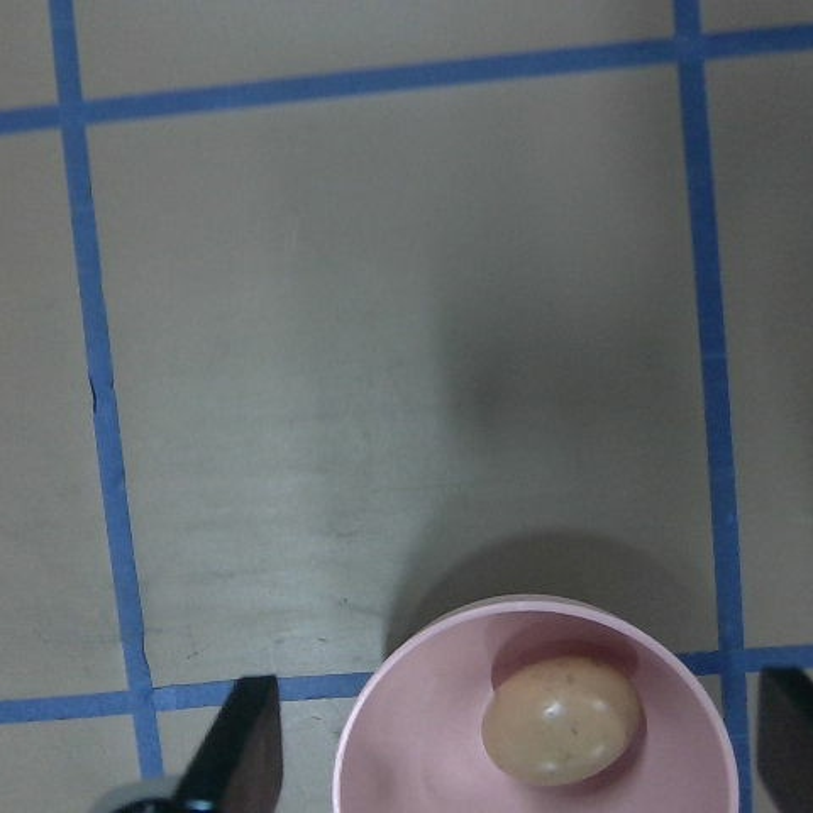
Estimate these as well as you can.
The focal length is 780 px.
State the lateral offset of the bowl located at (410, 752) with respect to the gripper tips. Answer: Something like 2.9 cm left.
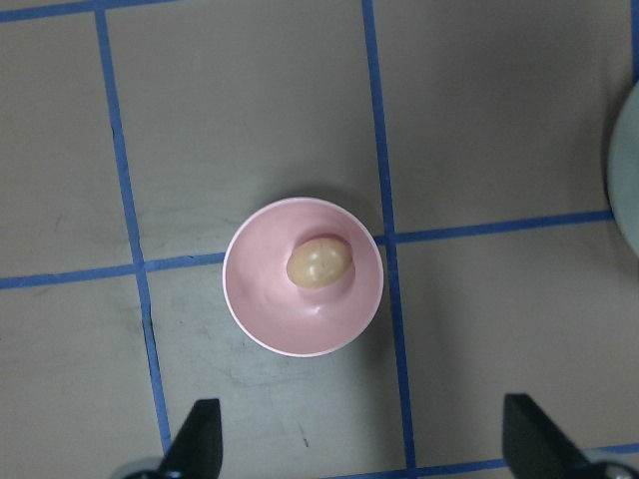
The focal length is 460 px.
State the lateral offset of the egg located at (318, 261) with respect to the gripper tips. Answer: Something like 1.6 cm left.
